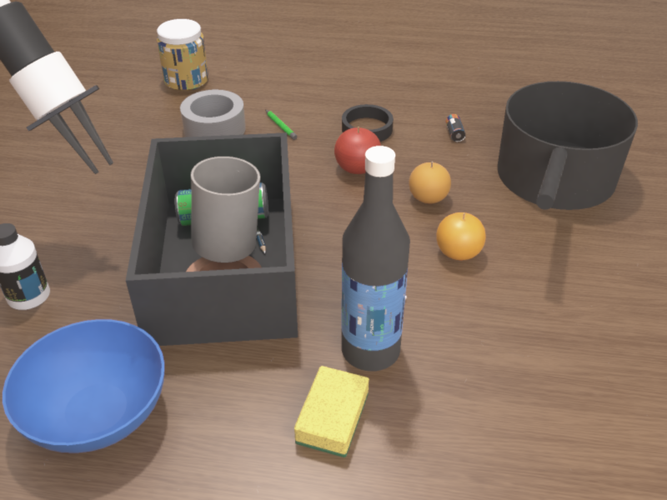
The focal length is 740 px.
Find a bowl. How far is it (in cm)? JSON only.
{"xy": [84, 386], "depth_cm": 90.8}
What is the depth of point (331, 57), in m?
1.534
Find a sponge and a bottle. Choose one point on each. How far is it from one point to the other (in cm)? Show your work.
Sponge: pixel (332, 412), depth ≈ 84.6 cm
Bottle: pixel (374, 271), depth ≈ 81.4 cm
Gap across the image ≈ 16.8 cm
Depth gap = 84.6 - 81.4 = 3.2 cm
Distance = √(gap across the image² + depth gap²) = √(16.8² + 3.2²) = 17.1 cm
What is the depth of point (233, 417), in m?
0.879
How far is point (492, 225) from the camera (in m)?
1.138
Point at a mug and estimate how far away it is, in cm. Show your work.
Location: (224, 213)
Opposite edges: (225, 157), (225, 262)
Size in the image = 262 - 157 = 105 px
Real size ≈ 14.2 cm
Distance = focal length · real size / size in the image = 740 · 14.2 / 105 = 100.1 cm
